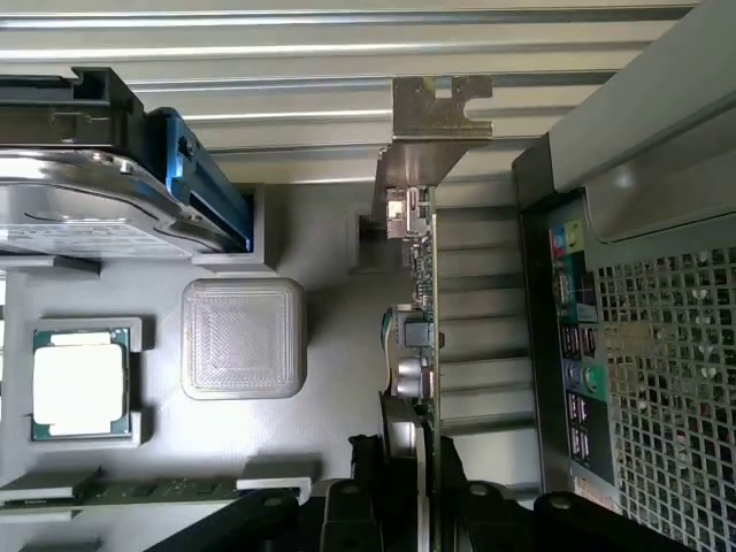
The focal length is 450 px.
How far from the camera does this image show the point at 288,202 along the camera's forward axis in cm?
25.2

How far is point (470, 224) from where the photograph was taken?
0.855ft

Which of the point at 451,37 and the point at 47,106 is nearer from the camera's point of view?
the point at 47,106

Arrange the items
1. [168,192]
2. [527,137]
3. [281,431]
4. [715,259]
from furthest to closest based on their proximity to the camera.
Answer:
[527,137], [281,431], [715,259], [168,192]

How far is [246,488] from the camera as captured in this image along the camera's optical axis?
215mm

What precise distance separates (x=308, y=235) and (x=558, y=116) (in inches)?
6.52

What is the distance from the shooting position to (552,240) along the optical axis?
0.795 feet

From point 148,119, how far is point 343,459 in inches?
7.62

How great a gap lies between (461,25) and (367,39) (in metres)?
0.058

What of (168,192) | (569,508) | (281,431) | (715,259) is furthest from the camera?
(281,431)

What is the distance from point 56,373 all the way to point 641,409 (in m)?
0.267

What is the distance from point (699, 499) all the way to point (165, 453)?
23.5 centimetres

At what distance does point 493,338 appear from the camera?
10.16 inches

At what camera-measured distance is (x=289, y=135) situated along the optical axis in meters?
0.260

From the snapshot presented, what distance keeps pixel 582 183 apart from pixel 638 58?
0.186ft

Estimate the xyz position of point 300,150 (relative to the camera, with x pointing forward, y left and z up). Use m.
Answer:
(0.259, 0.038, 0.075)

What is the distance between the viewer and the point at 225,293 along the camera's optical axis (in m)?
0.106

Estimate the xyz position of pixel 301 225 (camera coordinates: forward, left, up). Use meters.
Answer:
(0.251, 0.036, 0.031)

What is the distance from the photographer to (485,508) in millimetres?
95

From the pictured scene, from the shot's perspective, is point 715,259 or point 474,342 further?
point 474,342

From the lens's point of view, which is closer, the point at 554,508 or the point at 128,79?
the point at 554,508

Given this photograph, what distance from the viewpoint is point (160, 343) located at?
239 mm

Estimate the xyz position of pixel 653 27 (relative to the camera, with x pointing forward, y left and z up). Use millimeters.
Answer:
(279, -178, 158)
